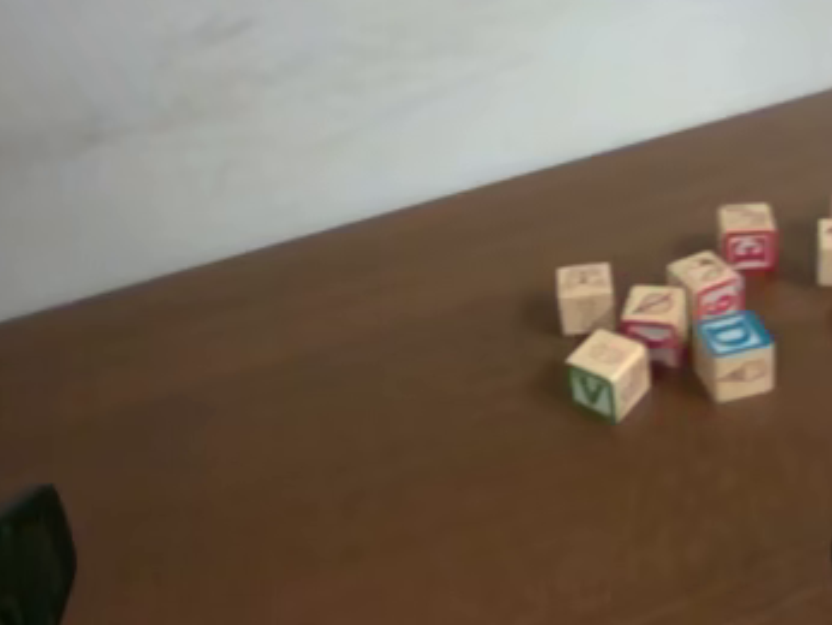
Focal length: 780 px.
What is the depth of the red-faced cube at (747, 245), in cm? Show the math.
Actual size ≈ 3.9 cm
Edges: (747, 205), (747, 270)
Apparent size = 270 − 205 = 65 px
Distance from the camera = focal length × actual size / apparent size = 780 × 3.9 / 65 = 46.8 cm
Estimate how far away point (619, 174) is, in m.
0.613
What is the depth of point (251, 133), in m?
0.585
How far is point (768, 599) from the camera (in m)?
0.303
